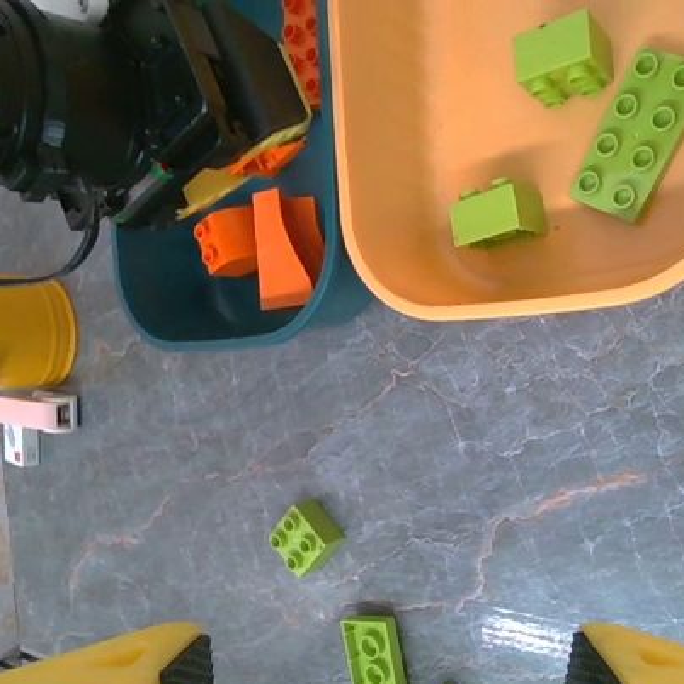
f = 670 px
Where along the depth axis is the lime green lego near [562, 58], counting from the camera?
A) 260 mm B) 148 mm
A) 260 mm

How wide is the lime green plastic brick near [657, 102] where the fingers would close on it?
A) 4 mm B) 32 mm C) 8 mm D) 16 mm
B) 32 mm

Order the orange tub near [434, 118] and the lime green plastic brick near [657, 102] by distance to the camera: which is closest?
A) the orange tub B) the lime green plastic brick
B) the lime green plastic brick

